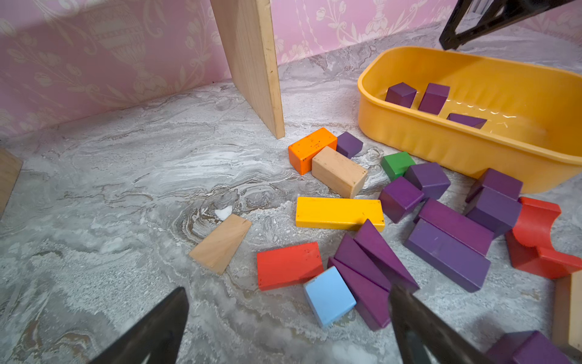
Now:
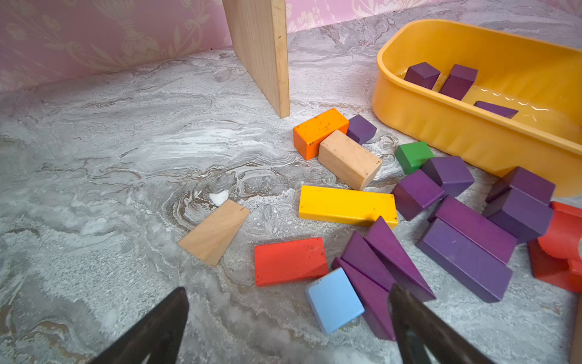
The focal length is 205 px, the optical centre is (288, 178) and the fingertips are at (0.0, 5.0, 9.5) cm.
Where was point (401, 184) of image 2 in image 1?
[385, 190]
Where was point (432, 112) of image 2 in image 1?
[409, 126]
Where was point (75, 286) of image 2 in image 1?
[95, 300]
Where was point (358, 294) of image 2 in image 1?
[349, 288]
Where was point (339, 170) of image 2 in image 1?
[330, 182]
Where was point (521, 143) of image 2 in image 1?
[489, 148]
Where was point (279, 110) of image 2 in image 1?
[275, 132]
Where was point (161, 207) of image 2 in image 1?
[172, 224]
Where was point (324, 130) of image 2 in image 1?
[315, 147]
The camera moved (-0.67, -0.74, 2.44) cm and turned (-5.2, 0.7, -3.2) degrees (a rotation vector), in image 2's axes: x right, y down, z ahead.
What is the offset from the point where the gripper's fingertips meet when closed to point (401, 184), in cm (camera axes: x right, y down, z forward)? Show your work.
Match in image 1: (385, 190)
Lens distortion: small
With the camera's turn undone = (385, 190) rotated by (5.2, -0.7, 3.2) degrees = (381, 177)
Disparity in x = 381 − 401 = -20 px
Pixels from centre = 381 − 288 = 93 px
Depth = (focal length × move right − pixels from centre × move ahead) / disparity = (205 × (-0.67) − 93 × 2.44) / (-20) = (-137.35 − 226.92) / (-20) = -364.27 / (-20) = 18.2 cm
Right of the camera = (x − centre x) × depth / focal length = (401 − 288) × 18.2 / 205 = 10.0 cm
Down from the camera = (y − centre y) × depth / focal length = (184 − 178) × 18.2 / 205 = 0.5 cm
From the fingertips = (right, down, depth) − fingertips = (10.0, 0.5, 18.2) − (0.0, 5.0, 9.5) = (10.0, -4.5, 8.7) cm
If I closed now, would that point be between the fingertips? no
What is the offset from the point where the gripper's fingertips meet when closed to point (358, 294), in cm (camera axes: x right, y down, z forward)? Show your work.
Match in image 1: (349, 288)
Lens distortion: small
With the camera's turn undone = (349, 288) rotated by (5.2, -0.7, 3.2) degrees = (338, 268)
Disparity in y = 268 − 294 = -26 px
Pixels from centre = 268 − 178 = 90 px
Depth = (focal length × move down − pixels from centre × move ahead) / disparity = (205 × (-0.74) − 90 × 2.44) / (-26) = (-151.7 − 219.6) / (-26) = -371.3 / (-26) = 14.3 cm
Right of the camera ≈ 4.9 cm
Down from the camera ≈ 7.6 cm
From the fingertips = (right, down, depth) − fingertips = (4.9, 7.6, 14.3) − (0.0, 5.0, 9.5) = (4.9, 2.6, 4.8) cm
If I closed now, would that point be between the fingertips? no
